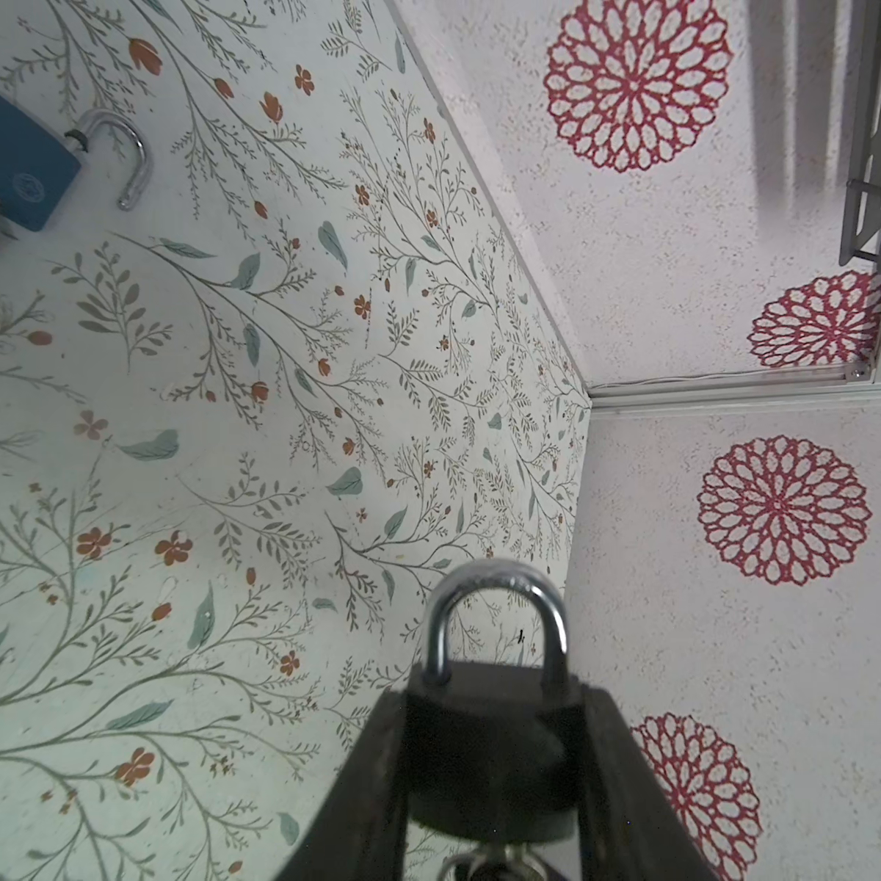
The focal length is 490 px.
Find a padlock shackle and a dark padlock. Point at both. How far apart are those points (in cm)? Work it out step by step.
Padlock shackle: pixel (473, 576), depth ≈ 8.7 cm
Dark padlock: pixel (493, 729), depth ≈ 8.1 cm
Difference in the image plane ≈ 2.2 cm
Depth difference = 8.7 - 8.1 = 0.6 cm
Total distance = √(difference in the image plane² + depth difference²) = √(2.2² + 0.6²) = 2.3 cm
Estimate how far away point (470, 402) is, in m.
0.507
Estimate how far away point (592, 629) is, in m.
0.726
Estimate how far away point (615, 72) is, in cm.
47.0
